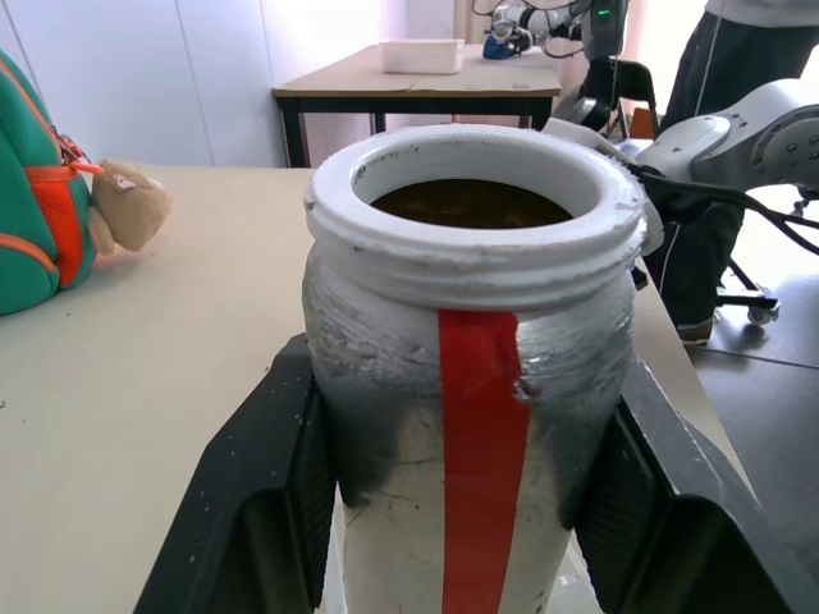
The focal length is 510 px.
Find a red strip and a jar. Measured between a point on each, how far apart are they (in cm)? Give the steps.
Red strip: pixel (484, 418), depth: about 5.8 cm
Jar: pixel (470, 351), depth: about 5.6 cm
Gap in the image plane: about 0.8 cm
Depth gap = 5.8 - 5.6 = 0.2 cm
Total distance = sqrt(gap in the image plane^2 + depth gap^2) = sqrt(0.8^2 + 0.2^2) = 0.8 cm
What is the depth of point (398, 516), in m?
0.071
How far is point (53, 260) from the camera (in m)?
0.440
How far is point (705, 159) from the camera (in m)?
0.320
